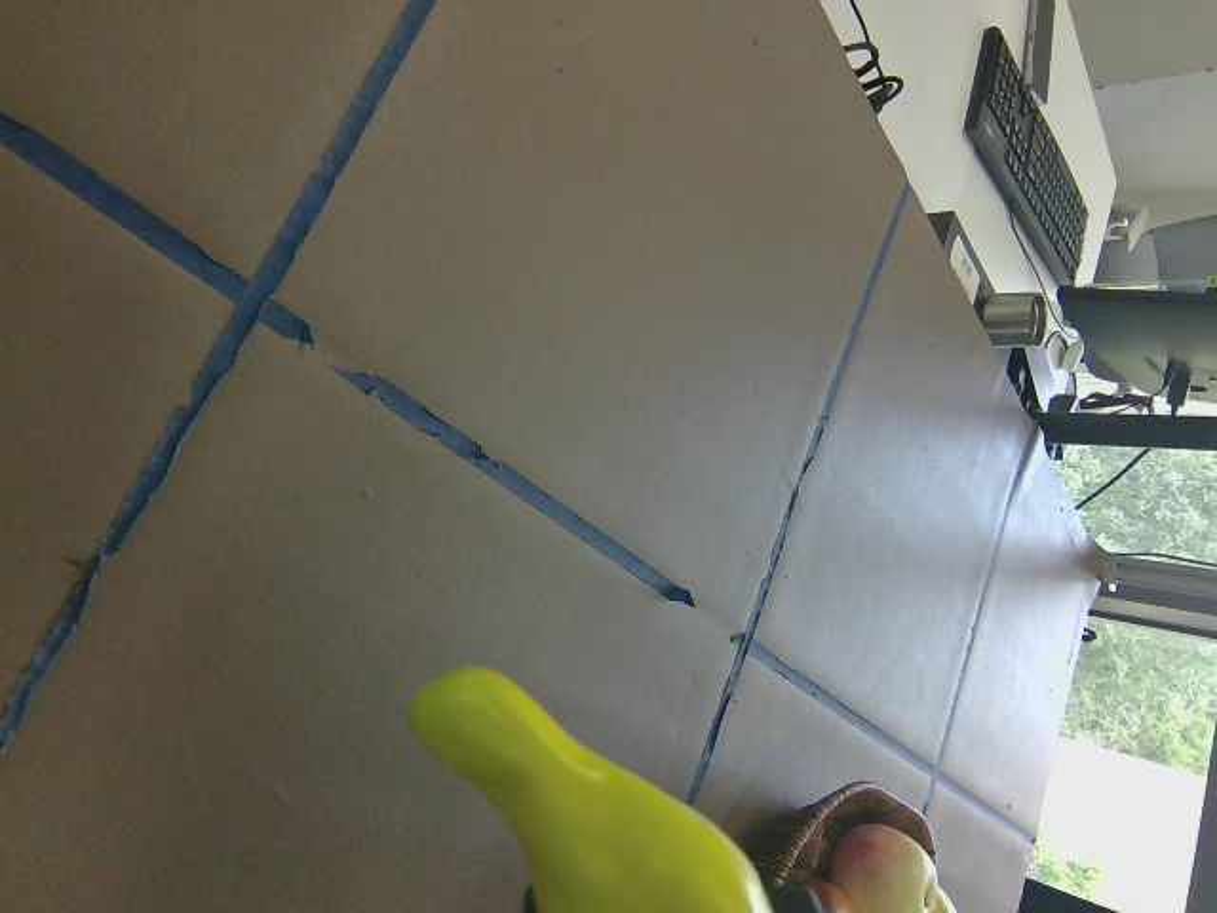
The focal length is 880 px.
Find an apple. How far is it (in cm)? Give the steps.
Pixel: (881, 866)
Endpoints: (830, 868), (934, 868)
Apparent span = 934 − 830 = 104 px
Real span ≈ 8.1 cm
Depth = focal length × real span / apparent span = 880 × 8.1 / 104 = 68.5 cm
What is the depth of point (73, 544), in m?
0.292
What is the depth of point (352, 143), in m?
0.354
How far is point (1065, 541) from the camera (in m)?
1.129
